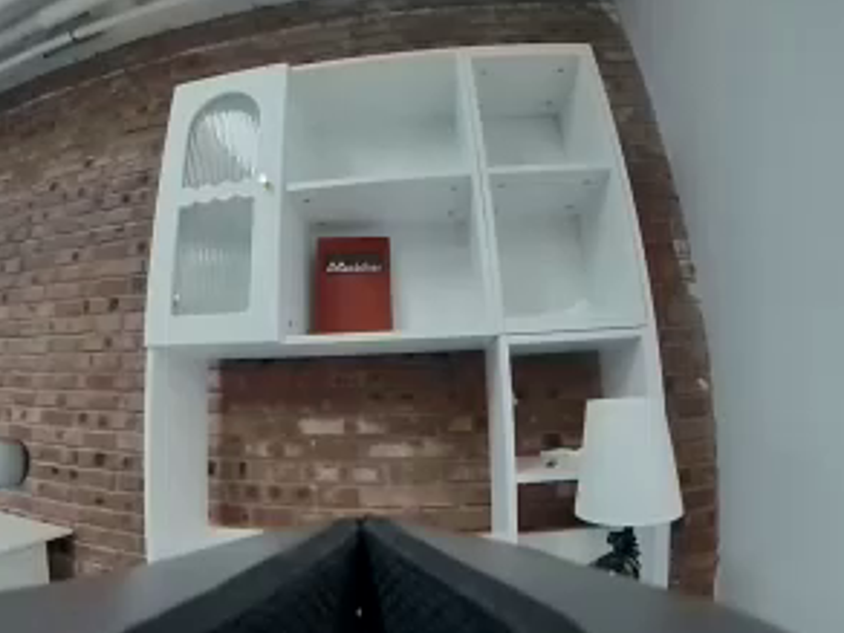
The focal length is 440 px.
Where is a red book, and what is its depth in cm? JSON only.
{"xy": [348, 287], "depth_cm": 100.3}
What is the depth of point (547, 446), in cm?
99.3
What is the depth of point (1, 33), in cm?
134.8
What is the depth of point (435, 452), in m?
1.03
